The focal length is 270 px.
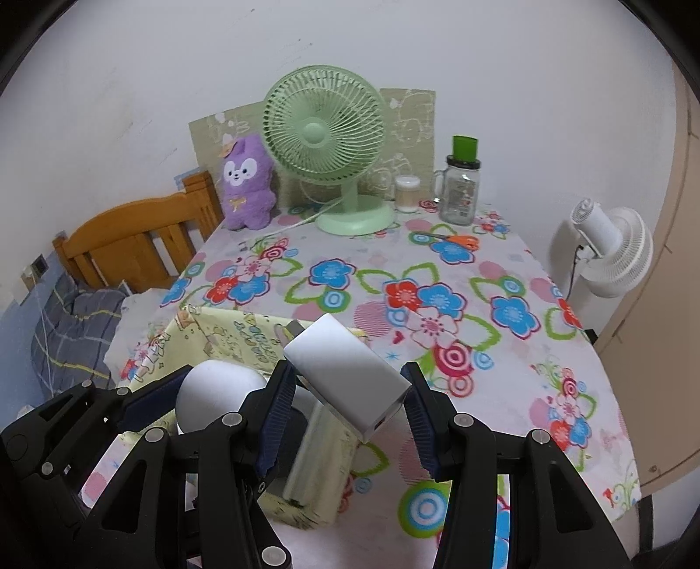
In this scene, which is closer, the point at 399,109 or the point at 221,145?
the point at 399,109

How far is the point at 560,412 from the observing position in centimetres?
21.6

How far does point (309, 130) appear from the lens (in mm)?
344

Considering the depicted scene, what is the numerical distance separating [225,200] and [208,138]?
19.0 centimetres

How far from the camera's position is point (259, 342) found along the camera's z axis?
0.248 metres

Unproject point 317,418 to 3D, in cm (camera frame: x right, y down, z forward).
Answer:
(-2.4, 9.7, 20.6)

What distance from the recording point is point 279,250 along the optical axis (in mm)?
499

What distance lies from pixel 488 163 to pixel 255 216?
581mm

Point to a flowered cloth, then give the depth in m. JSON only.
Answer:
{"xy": [438, 306], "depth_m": 0.358}

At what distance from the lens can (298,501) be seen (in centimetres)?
15.4

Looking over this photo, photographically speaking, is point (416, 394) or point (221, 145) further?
point (221, 145)

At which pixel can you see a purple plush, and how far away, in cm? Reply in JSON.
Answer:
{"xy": [245, 183], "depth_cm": 51.7}

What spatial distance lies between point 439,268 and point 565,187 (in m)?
0.572

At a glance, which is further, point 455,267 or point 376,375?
point 455,267

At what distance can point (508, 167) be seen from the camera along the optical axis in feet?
1.787

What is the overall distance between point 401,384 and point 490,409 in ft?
0.714

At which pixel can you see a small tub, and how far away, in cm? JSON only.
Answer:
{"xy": [407, 192], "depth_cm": 54.9}

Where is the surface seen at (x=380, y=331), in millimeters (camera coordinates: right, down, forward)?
(41, 40, 335)

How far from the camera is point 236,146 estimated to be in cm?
51.2

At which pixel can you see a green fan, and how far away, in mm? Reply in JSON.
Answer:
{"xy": [324, 144], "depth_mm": 362}

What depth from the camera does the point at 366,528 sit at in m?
0.169

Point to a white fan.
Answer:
(613, 249)

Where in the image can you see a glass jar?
(462, 187)
